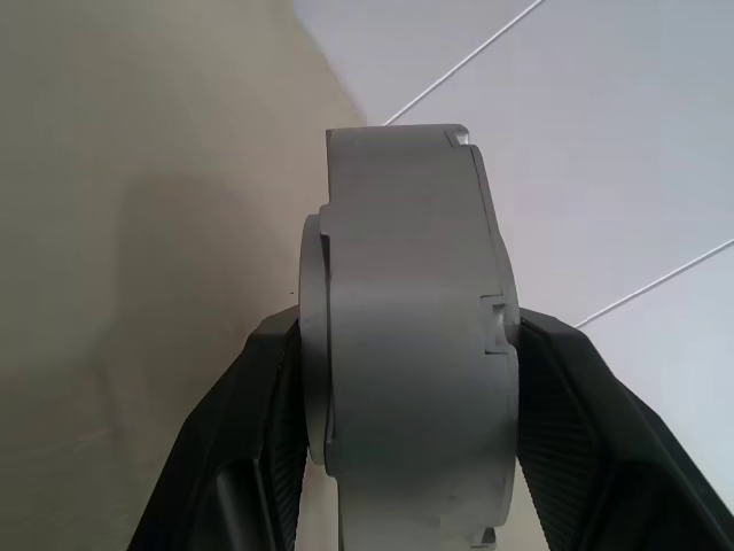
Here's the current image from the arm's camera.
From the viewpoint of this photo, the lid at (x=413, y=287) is 8 cm away.
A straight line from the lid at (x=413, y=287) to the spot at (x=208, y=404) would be 4 cm long.
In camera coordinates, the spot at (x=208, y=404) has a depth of 7 cm.
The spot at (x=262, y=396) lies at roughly 6 cm from the camera.
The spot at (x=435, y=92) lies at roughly 59 cm from the camera.
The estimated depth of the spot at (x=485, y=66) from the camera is 57 cm.
